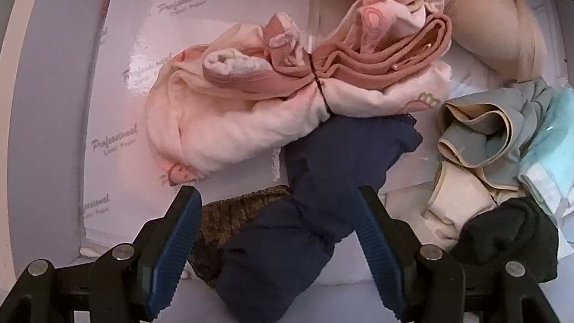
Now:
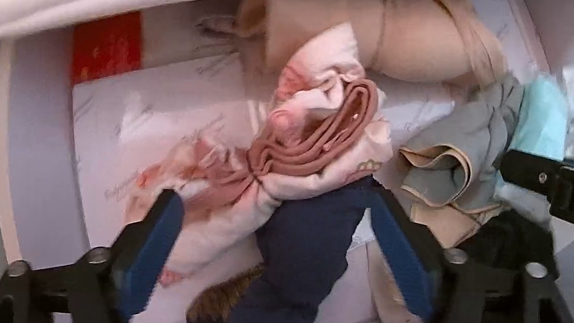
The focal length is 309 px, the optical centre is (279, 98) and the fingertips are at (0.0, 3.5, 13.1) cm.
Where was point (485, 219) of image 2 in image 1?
[501, 199]
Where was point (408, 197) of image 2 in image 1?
[441, 153]
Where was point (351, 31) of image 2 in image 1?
out of view
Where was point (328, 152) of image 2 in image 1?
[397, 71]
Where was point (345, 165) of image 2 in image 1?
[409, 90]
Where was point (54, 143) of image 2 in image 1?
[85, 7]
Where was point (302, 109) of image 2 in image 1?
[392, 15]
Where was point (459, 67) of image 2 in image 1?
[509, 49]
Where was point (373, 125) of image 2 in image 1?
[439, 63]
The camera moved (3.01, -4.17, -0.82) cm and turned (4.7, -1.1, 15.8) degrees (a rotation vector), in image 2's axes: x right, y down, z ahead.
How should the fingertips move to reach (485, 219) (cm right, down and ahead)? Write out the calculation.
Same point in image 1: (501, 199)
Lens distortion: too large to triangulate
Depth by eye: about 15.5 cm
Right of the camera: about 13.3 cm
Down from the camera: about 7.8 cm
Offset = (right, down, depth) - fingertips = (13.3, 7.8, 15.5) - (0.0, 3.5, 13.1) = (13.3, 4.3, 2.4) cm
Between the fingers? no
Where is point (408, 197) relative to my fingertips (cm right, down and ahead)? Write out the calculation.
Same point in image 1: (441, 153)
Lens distortion: too large to triangulate
Depth by eye: about 17.6 cm
Right of the camera: about 8.2 cm
Down from the camera: about 6.3 cm
Offset = (right, down, depth) - fingertips = (8.2, 6.3, 17.6) - (0.0, 3.5, 13.1) = (8.2, 2.8, 4.5) cm
Between the fingers? no
